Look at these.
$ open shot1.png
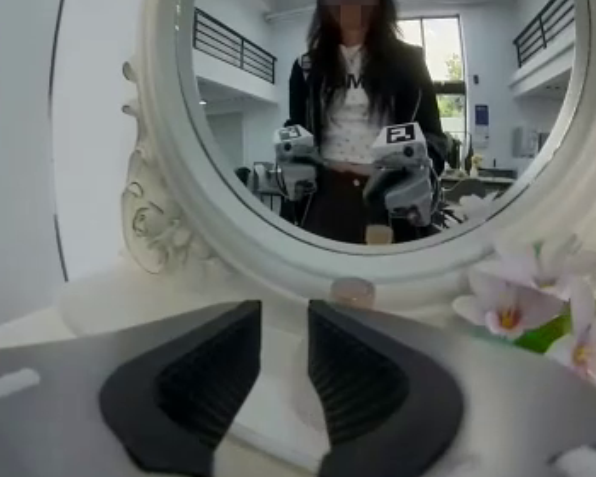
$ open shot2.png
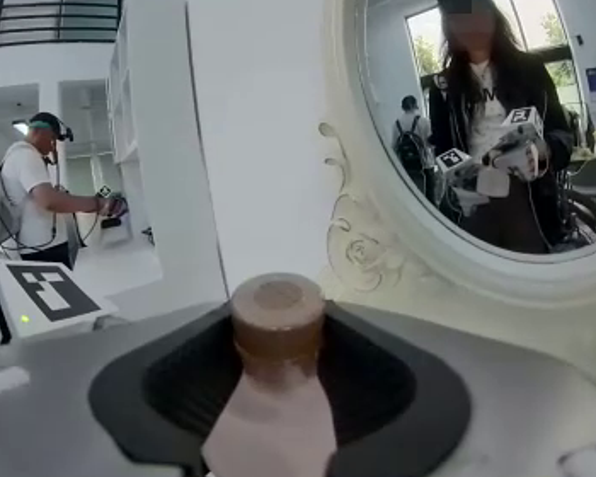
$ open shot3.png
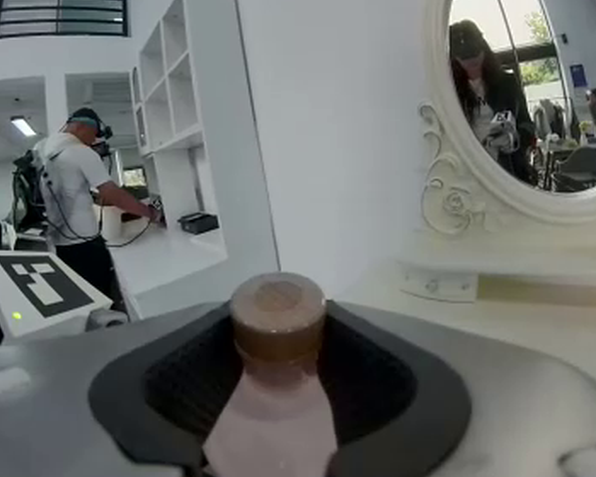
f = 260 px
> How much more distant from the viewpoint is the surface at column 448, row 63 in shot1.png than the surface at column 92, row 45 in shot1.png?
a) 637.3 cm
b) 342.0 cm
b
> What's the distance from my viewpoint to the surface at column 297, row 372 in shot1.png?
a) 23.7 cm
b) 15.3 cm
a
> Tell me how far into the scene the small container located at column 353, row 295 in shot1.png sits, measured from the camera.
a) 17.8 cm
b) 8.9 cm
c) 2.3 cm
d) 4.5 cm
a
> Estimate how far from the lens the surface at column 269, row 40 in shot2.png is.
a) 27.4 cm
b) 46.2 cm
b
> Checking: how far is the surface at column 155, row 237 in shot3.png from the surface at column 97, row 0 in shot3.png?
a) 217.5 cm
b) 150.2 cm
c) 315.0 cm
c
